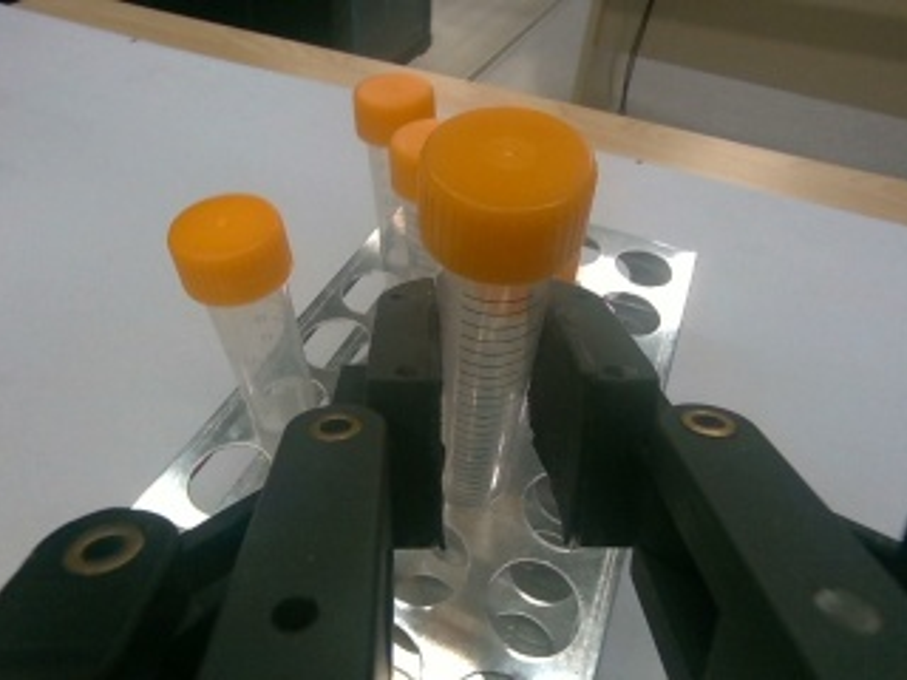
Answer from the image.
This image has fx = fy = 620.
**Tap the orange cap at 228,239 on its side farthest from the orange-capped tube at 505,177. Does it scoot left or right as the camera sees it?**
Right

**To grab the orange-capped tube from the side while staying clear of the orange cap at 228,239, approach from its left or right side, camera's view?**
Right

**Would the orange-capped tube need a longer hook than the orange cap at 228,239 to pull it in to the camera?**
No

